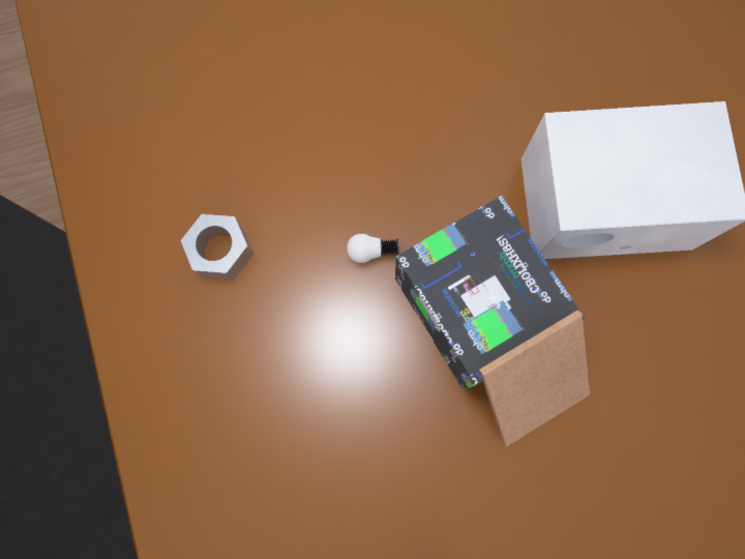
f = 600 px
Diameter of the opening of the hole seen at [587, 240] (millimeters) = 30
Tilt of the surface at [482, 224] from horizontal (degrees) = 0
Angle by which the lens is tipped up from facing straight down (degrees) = 13
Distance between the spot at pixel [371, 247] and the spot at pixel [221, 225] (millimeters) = 100
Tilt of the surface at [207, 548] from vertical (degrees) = 90
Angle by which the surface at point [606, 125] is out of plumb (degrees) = 90
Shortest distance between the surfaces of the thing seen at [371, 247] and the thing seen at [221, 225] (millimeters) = 65
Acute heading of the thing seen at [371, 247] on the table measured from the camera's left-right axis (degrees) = 2
